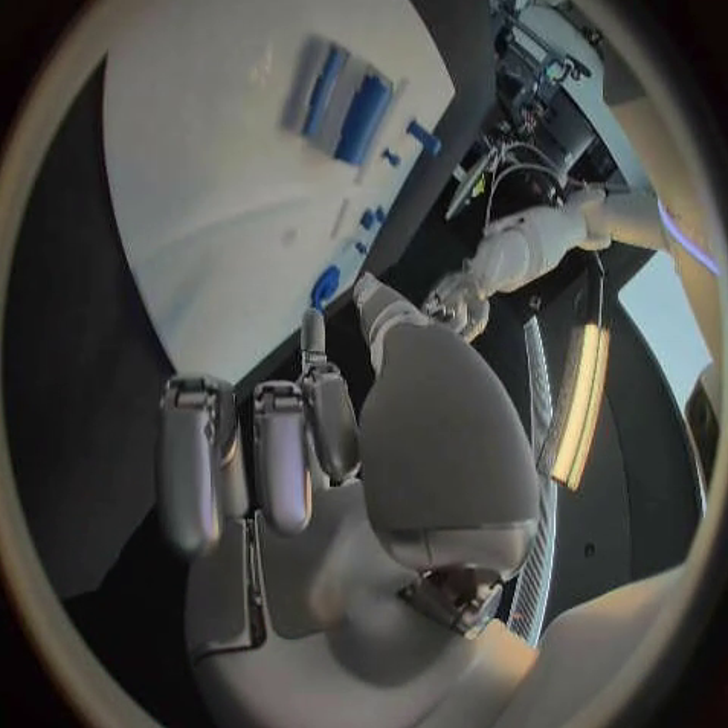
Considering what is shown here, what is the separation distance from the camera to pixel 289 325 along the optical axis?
1.073 feet

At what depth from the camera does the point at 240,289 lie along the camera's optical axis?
164mm

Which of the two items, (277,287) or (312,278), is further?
(312,278)

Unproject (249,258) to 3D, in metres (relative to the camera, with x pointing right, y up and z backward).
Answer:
(-0.099, 0.073, -0.151)

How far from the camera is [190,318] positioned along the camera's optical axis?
127 mm

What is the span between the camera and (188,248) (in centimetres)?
9.4

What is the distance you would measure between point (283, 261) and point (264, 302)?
0.046 metres

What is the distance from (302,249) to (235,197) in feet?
0.374

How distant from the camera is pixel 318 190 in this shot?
0.542ft

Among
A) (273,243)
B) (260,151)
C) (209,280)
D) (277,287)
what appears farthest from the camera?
(277,287)

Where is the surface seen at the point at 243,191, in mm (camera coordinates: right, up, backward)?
(-81, 94, -104)

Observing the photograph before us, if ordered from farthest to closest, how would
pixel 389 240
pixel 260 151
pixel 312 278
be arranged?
pixel 389 240 > pixel 312 278 > pixel 260 151

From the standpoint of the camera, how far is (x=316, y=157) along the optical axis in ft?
0.442

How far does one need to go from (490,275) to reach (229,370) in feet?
1.362

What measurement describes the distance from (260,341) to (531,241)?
482 mm

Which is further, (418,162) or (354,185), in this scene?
(418,162)

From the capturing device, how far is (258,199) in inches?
4.70

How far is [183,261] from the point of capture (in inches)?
3.78

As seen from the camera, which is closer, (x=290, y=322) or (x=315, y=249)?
(x=315, y=249)

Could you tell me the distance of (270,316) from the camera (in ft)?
0.821

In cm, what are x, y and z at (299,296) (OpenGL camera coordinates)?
(-9.6, 8.1, -29.0)

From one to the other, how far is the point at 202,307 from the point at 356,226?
23.2cm

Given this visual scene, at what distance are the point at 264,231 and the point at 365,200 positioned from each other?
0.525 feet
